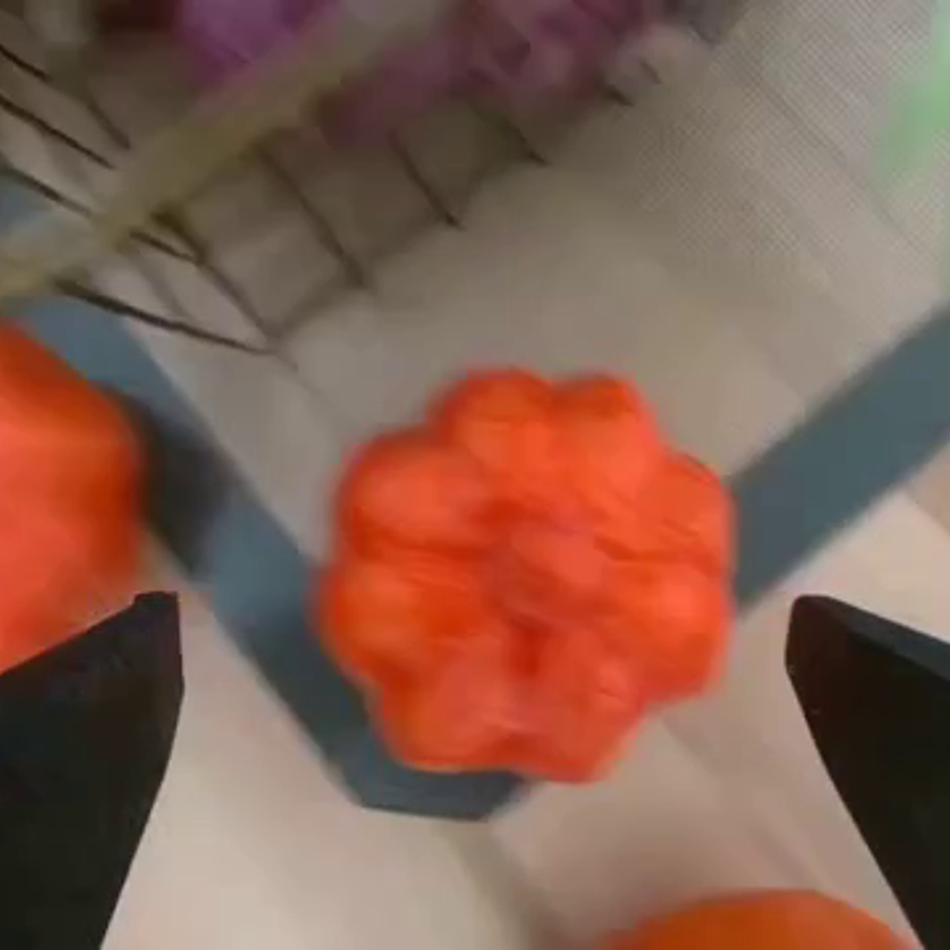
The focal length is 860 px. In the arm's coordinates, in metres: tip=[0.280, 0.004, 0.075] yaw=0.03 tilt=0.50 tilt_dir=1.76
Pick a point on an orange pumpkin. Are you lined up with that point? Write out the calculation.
Orange pumpkin: at (523, 571)
Where the gripper would land: (496, 622)
Gap right in the picture ≈ 0.004 m
Gap up in the picture ≈ 0.009 m
Picture right, in the arm's axes = (cos(yaw), sin(yaw)) = (cos(0.03), sin(0.03)) = (1.000, 0.030)
Picture up, in the arm's axes = (-sin(yaw), cos(yaw)) = (-0.030, 1.000)
Move = gap right × picture right + gap up × picture up = 0.004 × (1.000, 0.030) + 0.009 × (-0.030, 1.000) = (0.004, 0.009) m
Target = tip + move = (0.280, 0.004) + (0.004, 0.009) = (0.284, 0.013) m
Distance to move = √(0.004² + 0.009²) = 0.010 m
Lined up (within 0.02 m)? 0.010 < 0.02, so yes
